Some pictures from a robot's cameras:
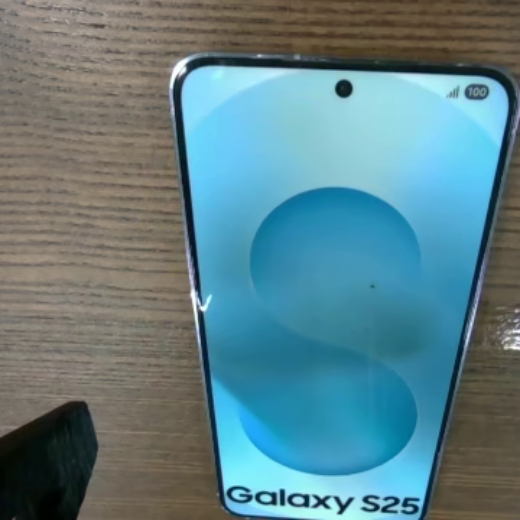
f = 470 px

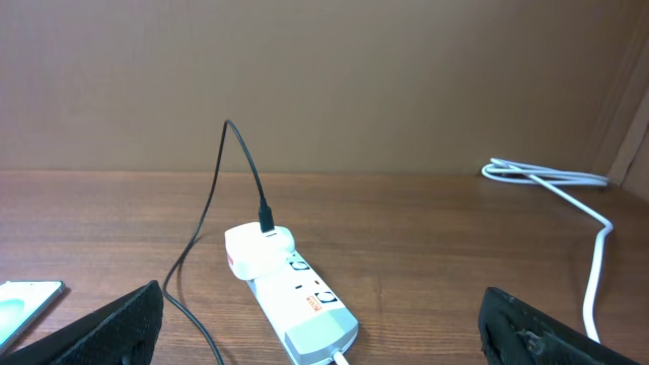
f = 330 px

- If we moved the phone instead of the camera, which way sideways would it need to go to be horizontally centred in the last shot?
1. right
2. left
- 1
